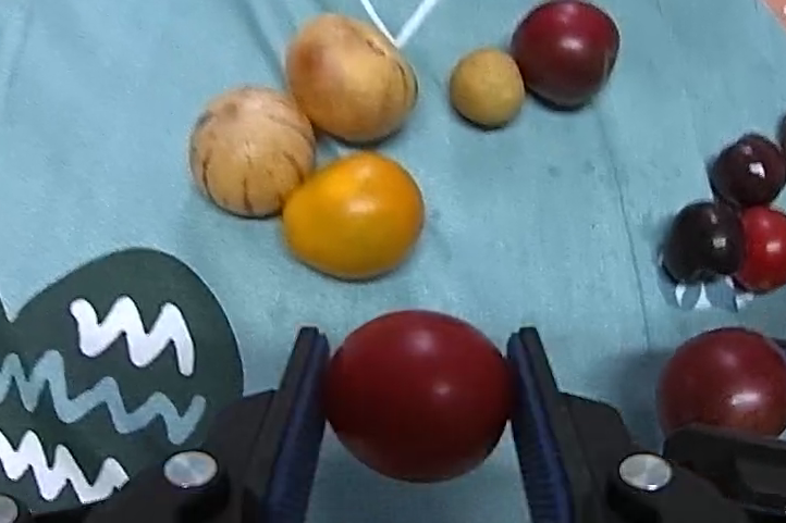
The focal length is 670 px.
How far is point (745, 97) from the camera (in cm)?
27.1
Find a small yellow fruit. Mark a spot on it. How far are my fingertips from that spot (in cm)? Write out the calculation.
Where the fingertips would meet: at (413, 349), depth: about 13.1 cm
Small yellow fruit: at (483, 81), depth: about 23.0 cm
Ahead = object depth - fingertip depth = 23.0 - 13.1 = 9.9 cm
Right of the fingertips: about 2.4 cm
Down from the fingertips: about -6.7 cm
Distance = sqrt(ahead^2 + right^2 + down^2) = sqrt(9.9^2 + 2.4^2 + (-6.7)^2) = 12.2 cm
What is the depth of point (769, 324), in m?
0.229
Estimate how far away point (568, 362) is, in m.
0.211
